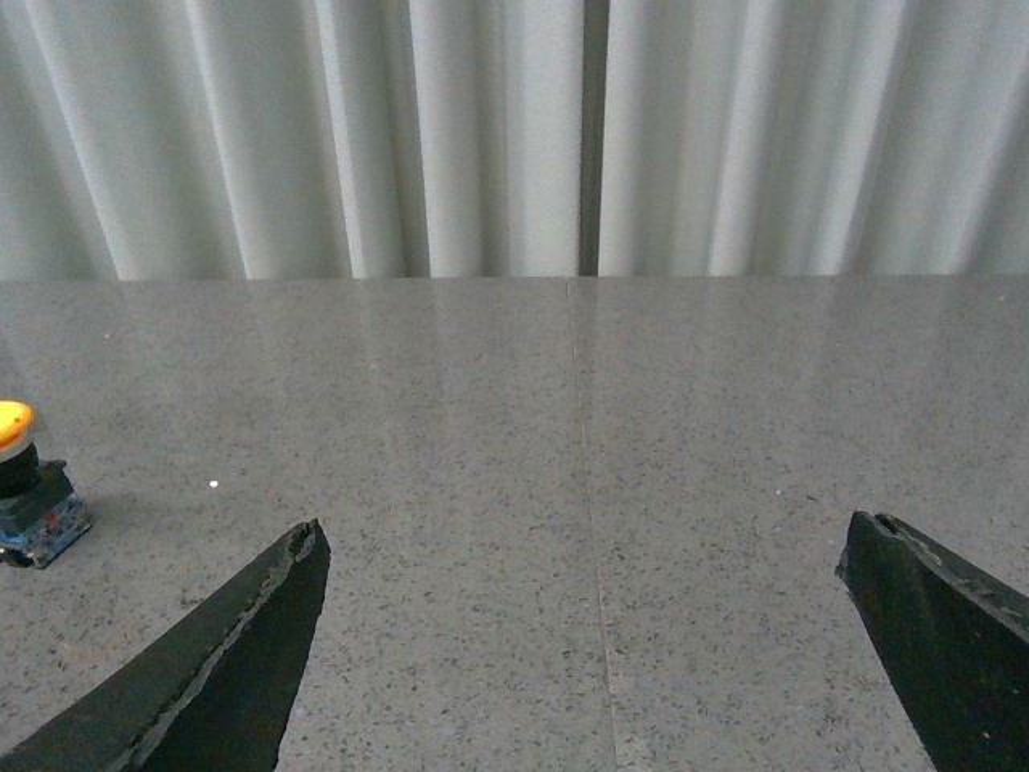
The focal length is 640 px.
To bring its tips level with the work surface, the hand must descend 163 mm.
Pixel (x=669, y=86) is 176 mm above the work surface.
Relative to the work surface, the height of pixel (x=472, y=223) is 47 mm.
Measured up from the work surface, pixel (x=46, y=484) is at 41 mm.
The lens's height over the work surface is 234 mm.
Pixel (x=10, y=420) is 80 mm above the work surface.
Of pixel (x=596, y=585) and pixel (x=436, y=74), pixel (x=596, y=585) is lower.
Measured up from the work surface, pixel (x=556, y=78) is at 185 mm.
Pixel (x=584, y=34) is 220 mm above the work surface.
